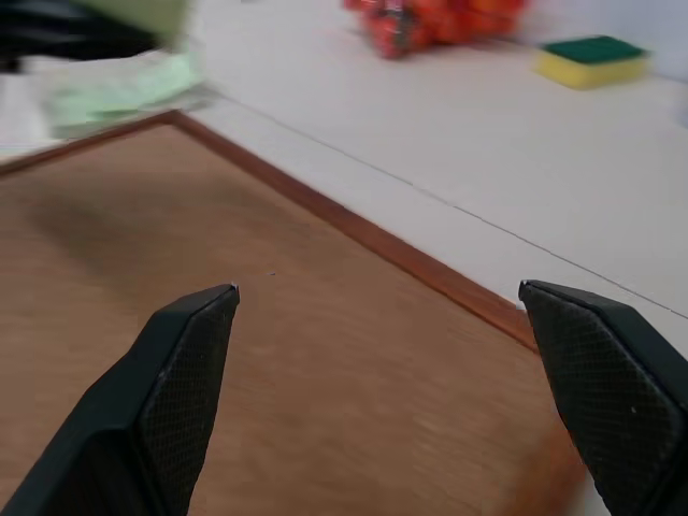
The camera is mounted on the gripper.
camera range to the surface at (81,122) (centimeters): 37.2
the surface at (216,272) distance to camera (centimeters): 22.1
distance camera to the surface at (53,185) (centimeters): 28.2
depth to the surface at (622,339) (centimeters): 6.8
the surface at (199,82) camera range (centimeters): 44.0
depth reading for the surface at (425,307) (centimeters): 20.7
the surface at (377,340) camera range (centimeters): 19.3
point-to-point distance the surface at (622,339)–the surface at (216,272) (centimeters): 18.8
